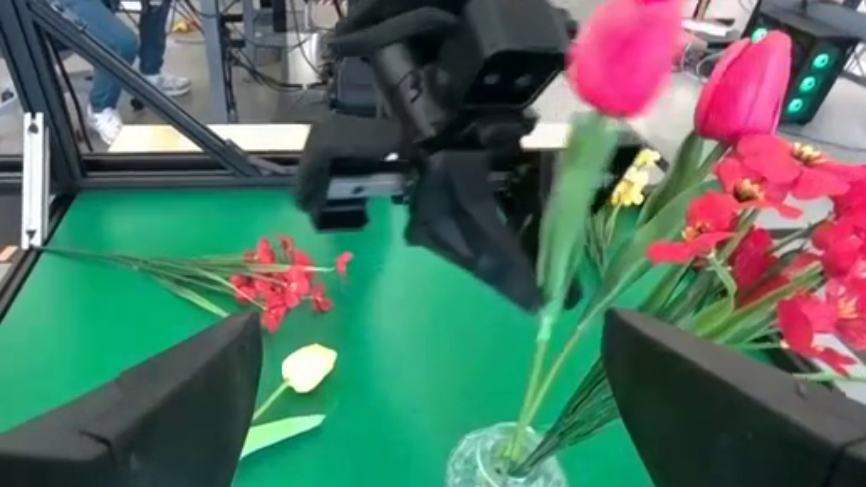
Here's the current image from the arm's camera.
Query: If the red bloom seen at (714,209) were pushed a little toward the right edge of the frame, would it get farther from the centre?
Result: yes
Query: If the red bloom were nudged away from the picture's centre line, which way would it travel, left or right?
Result: right
